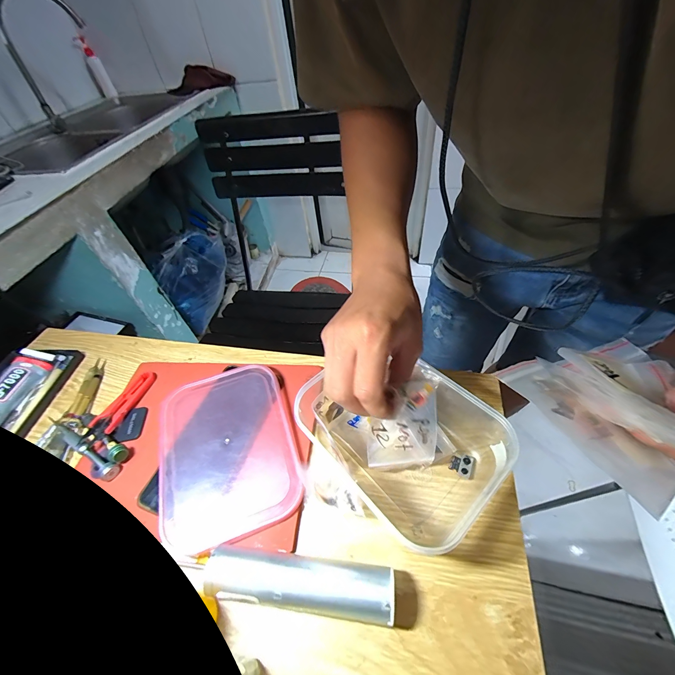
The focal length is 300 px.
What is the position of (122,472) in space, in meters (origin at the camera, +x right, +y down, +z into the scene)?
(-0.222, 0.140, 0.310)

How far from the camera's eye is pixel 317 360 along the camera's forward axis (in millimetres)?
392

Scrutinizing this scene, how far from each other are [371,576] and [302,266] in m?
1.599

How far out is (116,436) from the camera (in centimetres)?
33.3

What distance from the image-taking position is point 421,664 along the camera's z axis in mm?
212

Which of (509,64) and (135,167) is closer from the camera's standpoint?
(509,64)

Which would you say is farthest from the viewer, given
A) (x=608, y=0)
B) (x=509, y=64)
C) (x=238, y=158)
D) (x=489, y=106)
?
(x=238, y=158)

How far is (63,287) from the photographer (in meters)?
0.761

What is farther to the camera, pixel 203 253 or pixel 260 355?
pixel 203 253

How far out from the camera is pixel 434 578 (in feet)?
0.797

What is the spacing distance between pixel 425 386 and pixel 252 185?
2.435 ft

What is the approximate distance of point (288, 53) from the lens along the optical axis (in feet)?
3.631

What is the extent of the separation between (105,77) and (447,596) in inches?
62.84

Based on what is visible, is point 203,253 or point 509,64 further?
point 203,253

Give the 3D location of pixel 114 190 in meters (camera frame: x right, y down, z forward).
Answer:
(-0.513, -0.339, 0.691)

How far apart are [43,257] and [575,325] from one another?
3.081ft

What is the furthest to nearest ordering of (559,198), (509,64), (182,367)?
1. (182,367)
2. (559,198)
3. (509,64)

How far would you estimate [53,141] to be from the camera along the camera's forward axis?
0.857 m

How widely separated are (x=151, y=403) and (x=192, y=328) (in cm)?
81.1

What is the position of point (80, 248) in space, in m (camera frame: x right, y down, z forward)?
(-0.558, -0.193, 0.651)

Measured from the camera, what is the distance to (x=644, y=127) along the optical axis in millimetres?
174

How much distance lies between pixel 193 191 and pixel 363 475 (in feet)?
4.706

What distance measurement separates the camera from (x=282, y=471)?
0.295m
